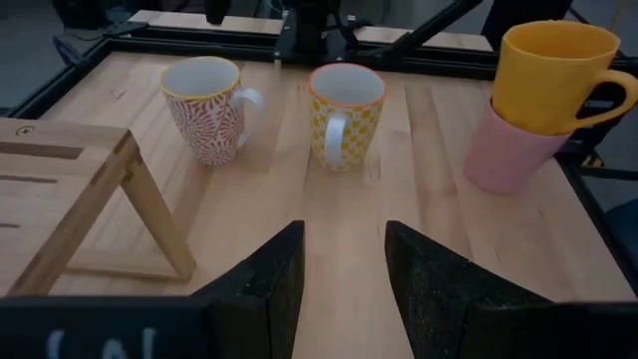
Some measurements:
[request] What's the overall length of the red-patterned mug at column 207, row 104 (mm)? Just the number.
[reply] 117
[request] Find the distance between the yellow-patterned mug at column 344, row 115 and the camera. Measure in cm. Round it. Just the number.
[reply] 33
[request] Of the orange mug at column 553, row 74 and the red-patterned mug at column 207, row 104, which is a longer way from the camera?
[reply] red-patterned mug
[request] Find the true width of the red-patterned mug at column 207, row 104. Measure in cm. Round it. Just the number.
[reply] 8
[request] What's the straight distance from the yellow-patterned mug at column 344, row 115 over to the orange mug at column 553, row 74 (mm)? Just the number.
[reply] 187
